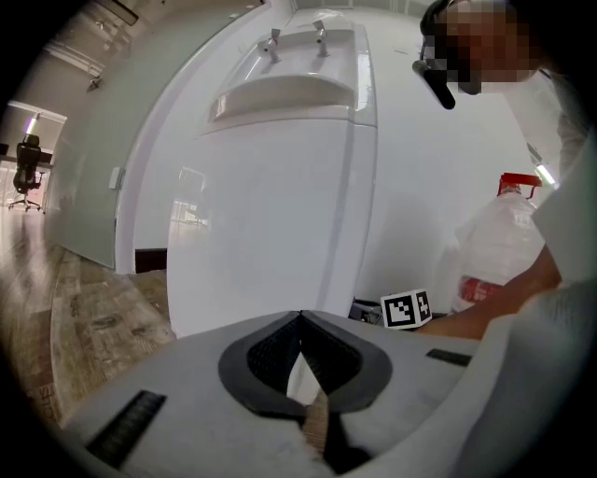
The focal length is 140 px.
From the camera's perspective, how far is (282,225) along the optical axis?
0.471 ft

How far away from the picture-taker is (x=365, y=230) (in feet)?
0.409

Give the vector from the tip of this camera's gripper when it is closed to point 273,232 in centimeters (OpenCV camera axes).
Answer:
(-3.6, -5.9, 3.6)

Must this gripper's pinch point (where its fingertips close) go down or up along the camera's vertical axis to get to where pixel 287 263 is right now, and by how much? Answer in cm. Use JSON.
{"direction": "up", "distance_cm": 2.7}

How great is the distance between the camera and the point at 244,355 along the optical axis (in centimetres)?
4.8

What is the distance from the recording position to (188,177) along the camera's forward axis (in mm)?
184

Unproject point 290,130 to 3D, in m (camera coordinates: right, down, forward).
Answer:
(-0.012, -0.126, 0.141)

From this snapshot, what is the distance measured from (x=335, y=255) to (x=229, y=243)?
0.409 ft

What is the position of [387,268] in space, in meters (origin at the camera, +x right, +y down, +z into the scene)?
(0.256, 0.089, 0.372)

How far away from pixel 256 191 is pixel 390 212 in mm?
394

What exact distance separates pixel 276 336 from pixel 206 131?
0.296 m

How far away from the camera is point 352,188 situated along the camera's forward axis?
0.417 feet

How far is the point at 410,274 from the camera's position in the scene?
0.351 metres

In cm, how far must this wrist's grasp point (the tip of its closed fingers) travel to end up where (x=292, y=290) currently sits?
3.5

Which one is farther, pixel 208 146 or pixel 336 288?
pixel 208 146

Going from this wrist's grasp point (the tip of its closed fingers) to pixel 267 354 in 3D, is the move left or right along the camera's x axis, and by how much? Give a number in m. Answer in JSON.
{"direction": "left", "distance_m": 0.026}

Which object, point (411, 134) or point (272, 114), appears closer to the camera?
point (272, 114)

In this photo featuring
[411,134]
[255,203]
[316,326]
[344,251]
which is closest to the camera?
[316,326]

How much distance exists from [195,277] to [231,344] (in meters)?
0.177

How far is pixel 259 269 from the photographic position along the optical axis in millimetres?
150

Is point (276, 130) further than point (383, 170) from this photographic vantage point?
No

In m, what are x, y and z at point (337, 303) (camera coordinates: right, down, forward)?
(0.036, 0.065, 0.129)

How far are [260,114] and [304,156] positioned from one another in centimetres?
10.0

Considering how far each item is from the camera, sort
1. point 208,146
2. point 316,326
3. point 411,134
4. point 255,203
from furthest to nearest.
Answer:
point 411,134 → point 208,146 → point 255,203 → point 316,326

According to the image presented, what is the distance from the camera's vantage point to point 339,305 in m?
0.129

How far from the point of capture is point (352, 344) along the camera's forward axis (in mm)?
57

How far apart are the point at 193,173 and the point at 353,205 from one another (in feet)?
0.783
